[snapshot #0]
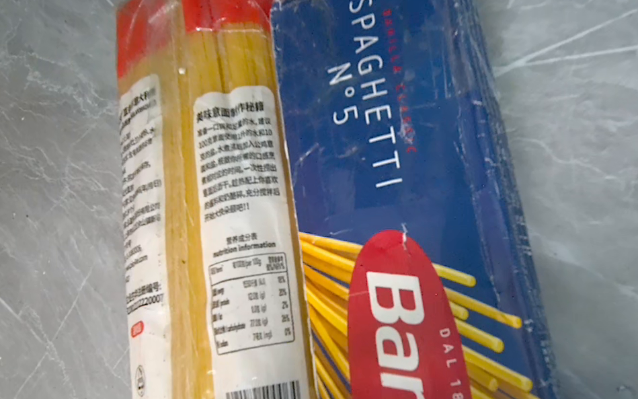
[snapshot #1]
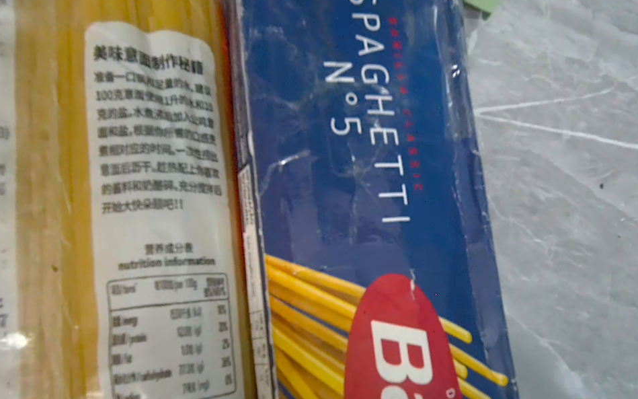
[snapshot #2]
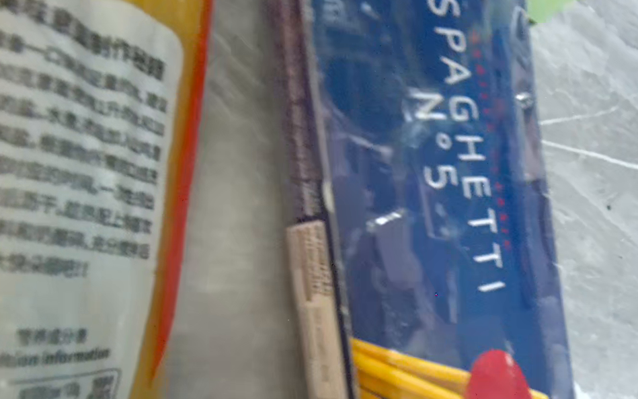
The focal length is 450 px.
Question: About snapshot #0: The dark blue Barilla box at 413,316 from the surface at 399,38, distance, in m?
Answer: 0.086 m

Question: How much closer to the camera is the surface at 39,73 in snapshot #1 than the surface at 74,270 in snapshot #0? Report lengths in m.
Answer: 0.113 m

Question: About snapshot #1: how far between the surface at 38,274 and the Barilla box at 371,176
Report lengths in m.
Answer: 0.083 m

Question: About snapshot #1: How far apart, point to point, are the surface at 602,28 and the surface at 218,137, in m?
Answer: 0.170 m

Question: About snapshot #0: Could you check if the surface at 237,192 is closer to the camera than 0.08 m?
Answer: nope

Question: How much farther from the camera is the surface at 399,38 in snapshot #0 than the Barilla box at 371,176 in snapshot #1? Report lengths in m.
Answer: 0.031 m

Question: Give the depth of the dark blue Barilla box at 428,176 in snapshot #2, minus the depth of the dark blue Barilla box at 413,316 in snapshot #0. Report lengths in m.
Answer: -0.022 m

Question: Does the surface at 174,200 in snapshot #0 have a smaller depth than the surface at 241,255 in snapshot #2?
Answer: nope

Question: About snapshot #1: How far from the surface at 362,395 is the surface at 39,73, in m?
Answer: 0.110 m

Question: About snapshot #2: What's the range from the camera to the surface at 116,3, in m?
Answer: 0.092 m

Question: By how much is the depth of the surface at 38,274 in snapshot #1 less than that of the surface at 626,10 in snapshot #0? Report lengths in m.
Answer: 0.038 m

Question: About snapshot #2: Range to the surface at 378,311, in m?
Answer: 0.093 m

